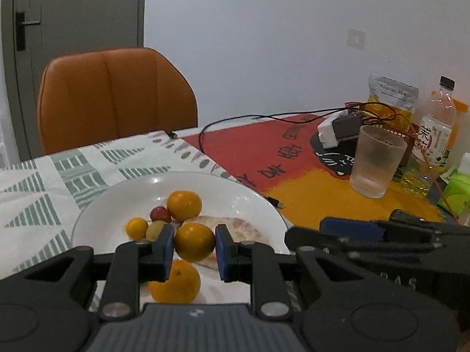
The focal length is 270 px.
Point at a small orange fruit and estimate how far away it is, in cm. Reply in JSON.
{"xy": [185, 205], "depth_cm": 28.4}
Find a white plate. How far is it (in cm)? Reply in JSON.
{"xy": [100, 224], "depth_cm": 25.8}
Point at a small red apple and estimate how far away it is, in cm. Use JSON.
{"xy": [159, 213], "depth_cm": 28.0}
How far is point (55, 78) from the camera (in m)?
0.58
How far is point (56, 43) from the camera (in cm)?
127.7
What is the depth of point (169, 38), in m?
1.34
